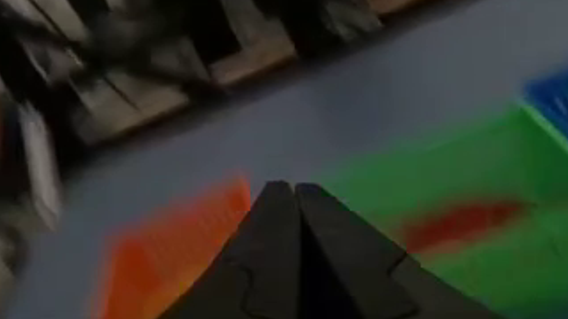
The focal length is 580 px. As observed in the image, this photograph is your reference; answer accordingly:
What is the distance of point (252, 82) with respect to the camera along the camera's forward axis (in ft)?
2.499

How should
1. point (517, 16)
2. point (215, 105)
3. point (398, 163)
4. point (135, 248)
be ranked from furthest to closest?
point (215, 105), point (517, 16), point (135, 248), point (398, 163)

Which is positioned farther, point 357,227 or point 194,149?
point 194,149

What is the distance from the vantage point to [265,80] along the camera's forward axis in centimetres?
75.3

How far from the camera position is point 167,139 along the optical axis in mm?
749

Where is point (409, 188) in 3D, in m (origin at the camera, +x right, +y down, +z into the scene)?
(0.077, 0.018, 0.373)

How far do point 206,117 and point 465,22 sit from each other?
0.334 m

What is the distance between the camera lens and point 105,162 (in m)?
0.777

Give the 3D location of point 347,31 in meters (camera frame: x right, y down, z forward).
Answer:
(0.080, -0.165, 0.739)

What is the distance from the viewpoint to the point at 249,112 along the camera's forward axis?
0.707m

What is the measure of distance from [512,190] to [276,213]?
31.1 centimetres

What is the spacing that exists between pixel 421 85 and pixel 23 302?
0.425m

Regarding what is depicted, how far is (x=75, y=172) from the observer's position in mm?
777

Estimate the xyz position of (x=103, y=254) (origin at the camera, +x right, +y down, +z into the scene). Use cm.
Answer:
(-17.0, 8.9, 54.6)

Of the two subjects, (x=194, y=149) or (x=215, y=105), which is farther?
(x=215, y=105)

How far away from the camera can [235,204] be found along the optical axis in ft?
1.373

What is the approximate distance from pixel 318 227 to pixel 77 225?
59.6 centimetres

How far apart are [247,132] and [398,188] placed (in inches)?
12.05

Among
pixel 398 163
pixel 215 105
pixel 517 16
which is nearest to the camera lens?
pixel 398 163

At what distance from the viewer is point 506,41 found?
22.35 inches

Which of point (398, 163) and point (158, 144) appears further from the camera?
point (158, 144)

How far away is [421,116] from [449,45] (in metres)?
0.142

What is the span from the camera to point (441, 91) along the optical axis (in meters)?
0.539
